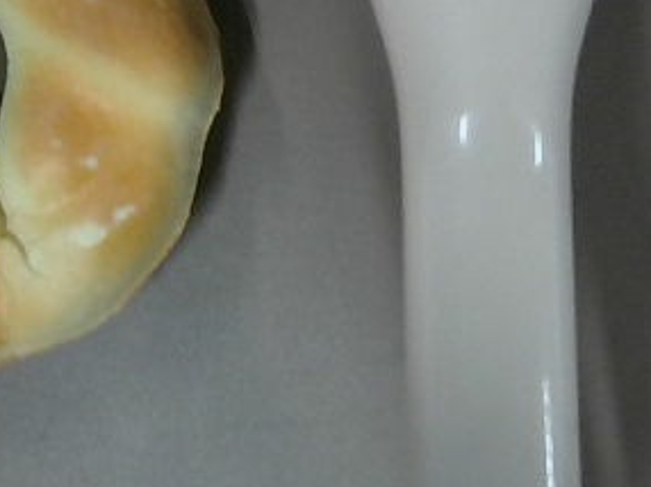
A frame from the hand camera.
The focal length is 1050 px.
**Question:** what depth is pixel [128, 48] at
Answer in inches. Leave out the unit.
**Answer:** 6.7

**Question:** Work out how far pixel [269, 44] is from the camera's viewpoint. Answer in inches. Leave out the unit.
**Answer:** 7.5

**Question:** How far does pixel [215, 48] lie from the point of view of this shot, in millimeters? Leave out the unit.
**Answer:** 179

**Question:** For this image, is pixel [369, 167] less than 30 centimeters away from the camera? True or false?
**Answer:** true

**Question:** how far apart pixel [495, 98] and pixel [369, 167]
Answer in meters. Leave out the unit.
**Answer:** 0.062

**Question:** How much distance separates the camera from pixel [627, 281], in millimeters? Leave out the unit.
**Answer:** 192

